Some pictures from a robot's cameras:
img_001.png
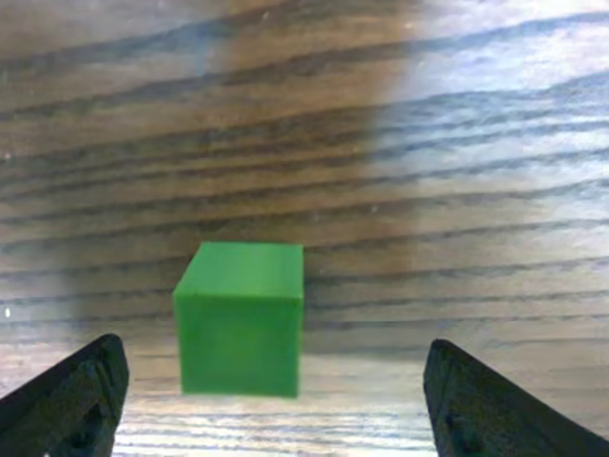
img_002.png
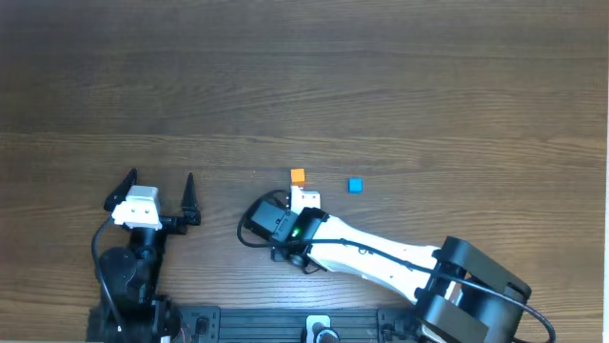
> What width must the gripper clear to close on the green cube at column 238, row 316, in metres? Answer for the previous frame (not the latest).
It's about 0.026m across.
